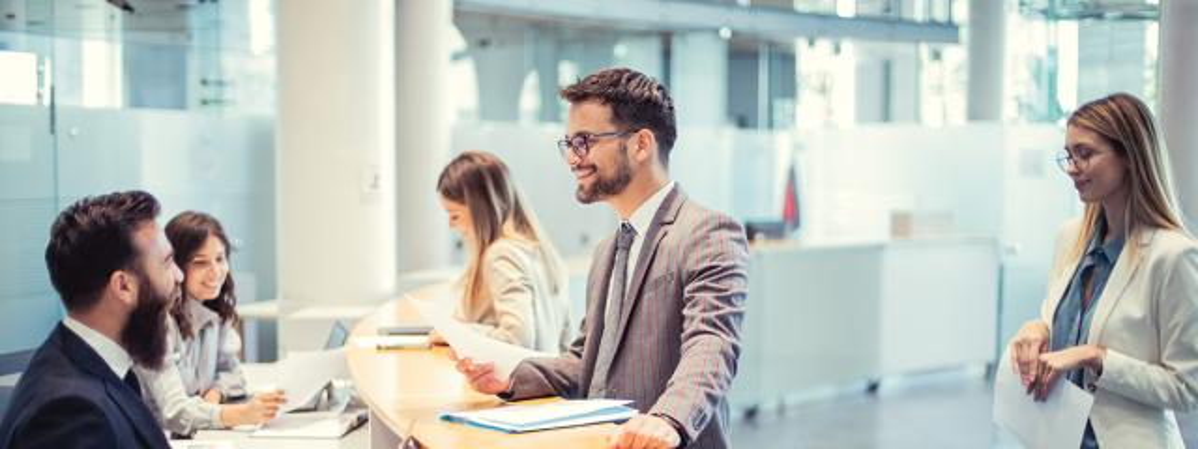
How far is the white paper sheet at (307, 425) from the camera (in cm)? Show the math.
Edges: (261, 425), (360, 425)
Physical size ~ 30.6 cm
Apparent size = 360 - 261 = 99 px
Focal length ~ 810 px
Distance from the camera = focal length * physical size / apparent size = 810 * 30.6 / 99 = 250.4 cm
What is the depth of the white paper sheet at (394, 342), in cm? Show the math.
Edges: (349, 342), (429, 342)
Physical size ~ 26.5 cm
Apparent size = 429 - 349 = 80 px
Distance from the camera = focal length * physical size / apparent size = 810 * 26.5 / 80 = 268.3 cm
